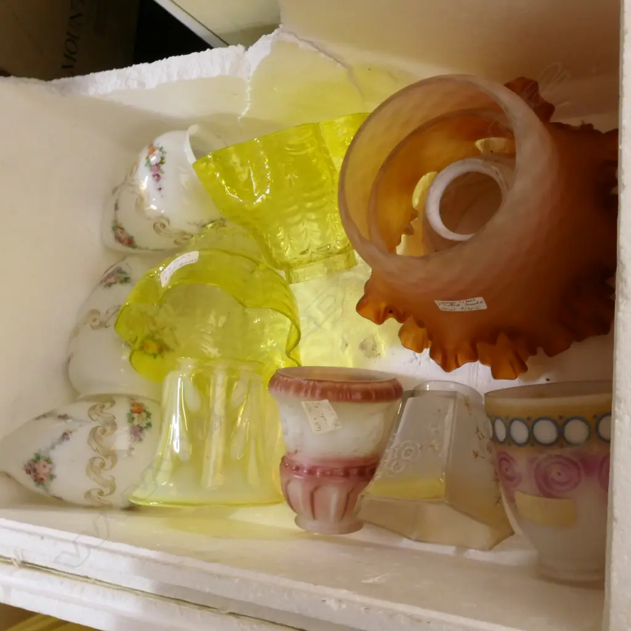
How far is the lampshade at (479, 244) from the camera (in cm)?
56.3
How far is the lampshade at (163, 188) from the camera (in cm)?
78.2
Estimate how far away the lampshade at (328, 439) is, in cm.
71.4
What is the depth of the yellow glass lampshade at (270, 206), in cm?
66.2
